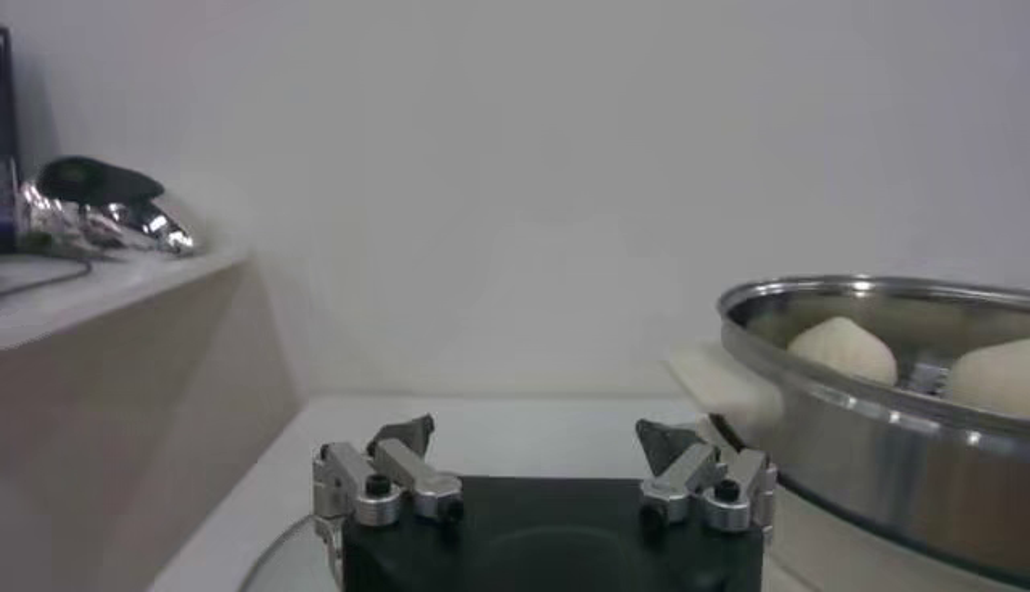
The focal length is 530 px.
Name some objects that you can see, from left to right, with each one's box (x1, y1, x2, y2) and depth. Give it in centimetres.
black and silver object: [16, 156, 201, 259], 57.2 cm
black and silver object: [314, 418, 774, 592], 12.0 cm
stainless steel steamer pot: [718, 275, 1030, 587], 23.2 cm
white steamed bun: [787, 317, 896, 386], 38.7 cm
white steamed bun: [945, 339, 1030, 417], 35.5 cm

